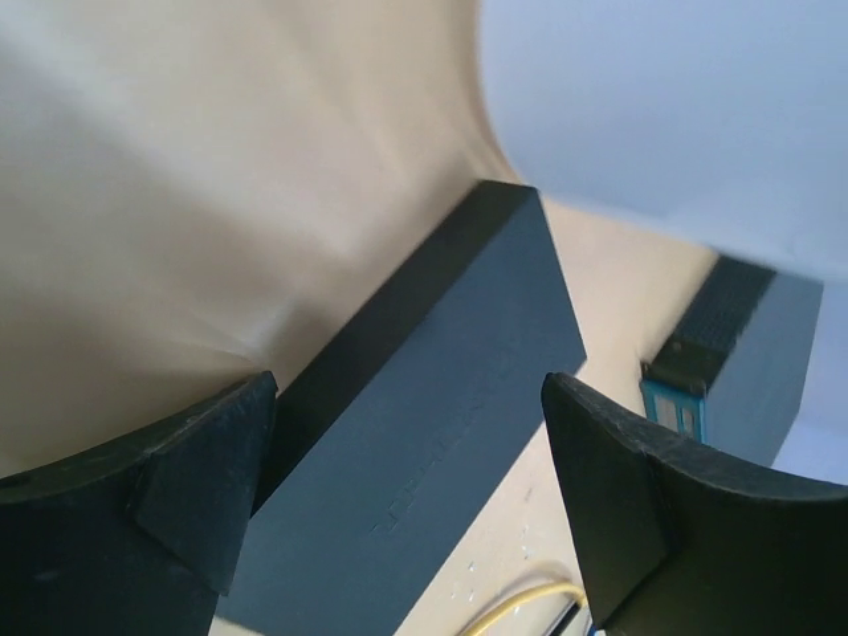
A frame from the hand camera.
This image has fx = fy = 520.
| the box at x=437, y=437 distance (gripper tips) | 3.6 centimetres |
